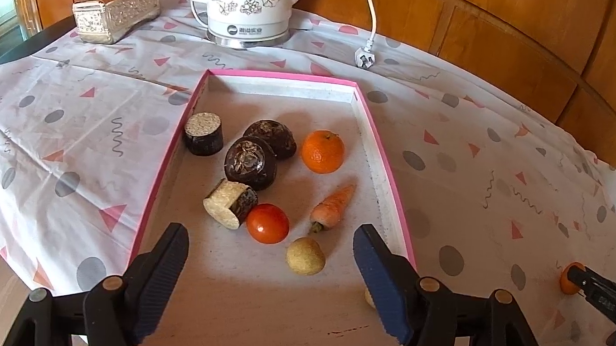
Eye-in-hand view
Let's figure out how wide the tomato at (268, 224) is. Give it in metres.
0.030 m
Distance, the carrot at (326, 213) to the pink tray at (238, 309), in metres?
0.094 m
